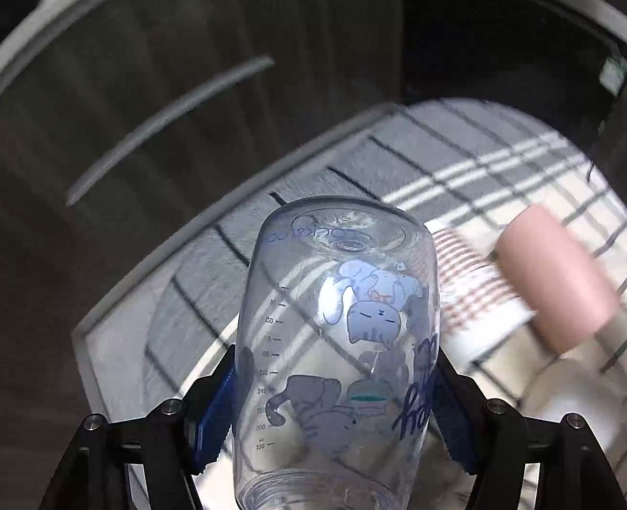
> Is the camera closer to the surface at (545, 159) than to the surface at (272, 302)?
no
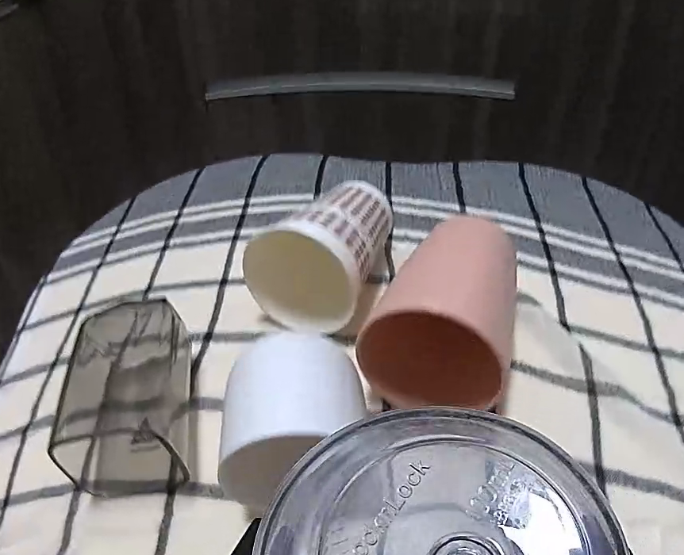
> Is the camera closer to the surface at (123, 305) than to the surface at (305, 14)?
yes
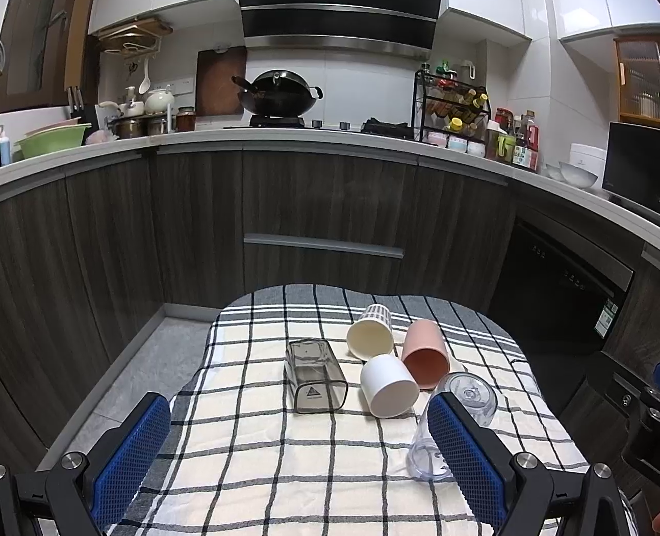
> Is the camera closer to the surface at (36, 283) than to the surface at (226, 198)?
yes
